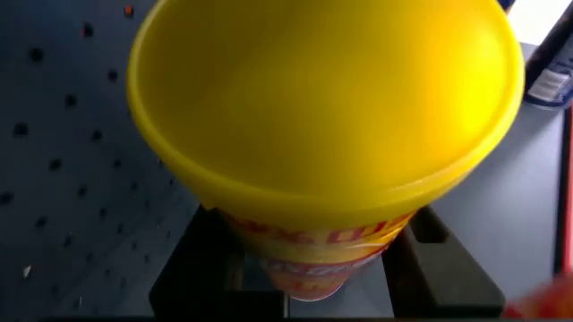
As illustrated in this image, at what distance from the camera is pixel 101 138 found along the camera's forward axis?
18.9 cm

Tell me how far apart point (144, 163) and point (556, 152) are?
41.0cm

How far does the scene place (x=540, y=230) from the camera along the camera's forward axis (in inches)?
10.10

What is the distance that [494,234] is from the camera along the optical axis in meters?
0.26

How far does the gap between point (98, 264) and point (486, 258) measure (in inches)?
12.12

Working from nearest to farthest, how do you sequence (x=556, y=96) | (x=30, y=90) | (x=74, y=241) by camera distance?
(x=30, y=90), (x=74, y=241), (x=556, y=96)

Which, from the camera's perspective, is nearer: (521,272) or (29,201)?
(29,201)

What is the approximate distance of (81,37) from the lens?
0.16m

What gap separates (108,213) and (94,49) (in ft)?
0.36

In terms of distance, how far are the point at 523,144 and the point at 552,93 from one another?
8.5 centimetres

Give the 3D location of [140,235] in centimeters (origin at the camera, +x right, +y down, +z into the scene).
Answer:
(-12.1, 5.6, 23.9)

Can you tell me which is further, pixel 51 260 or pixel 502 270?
pixel 502 270

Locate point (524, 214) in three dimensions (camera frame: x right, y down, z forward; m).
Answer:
(0.219, 0.043, 0.269)

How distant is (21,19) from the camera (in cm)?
14.2

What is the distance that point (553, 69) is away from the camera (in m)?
0.34

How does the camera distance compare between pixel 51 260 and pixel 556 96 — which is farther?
pixel 556 96

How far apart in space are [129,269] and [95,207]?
7.0 cm

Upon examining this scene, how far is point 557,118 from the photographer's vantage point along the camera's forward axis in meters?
0.35

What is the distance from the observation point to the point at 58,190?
177 mm

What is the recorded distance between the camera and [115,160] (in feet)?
0.66

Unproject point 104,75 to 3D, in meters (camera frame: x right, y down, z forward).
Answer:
(-0.113, -0.057, 0.179)

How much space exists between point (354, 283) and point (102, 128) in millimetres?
218

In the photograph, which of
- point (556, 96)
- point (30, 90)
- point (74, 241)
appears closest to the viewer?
point (30, 90)
